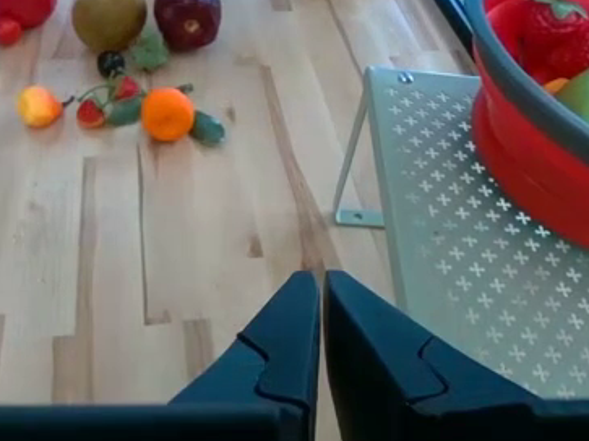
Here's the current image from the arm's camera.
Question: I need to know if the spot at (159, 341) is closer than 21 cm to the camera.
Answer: No.

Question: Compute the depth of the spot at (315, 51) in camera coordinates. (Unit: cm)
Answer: The depth is 54.8 cm.

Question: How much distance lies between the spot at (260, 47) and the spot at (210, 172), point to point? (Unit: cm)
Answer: Straight line: 18.0 cm.

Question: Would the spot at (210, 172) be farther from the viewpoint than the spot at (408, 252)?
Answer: Yes.

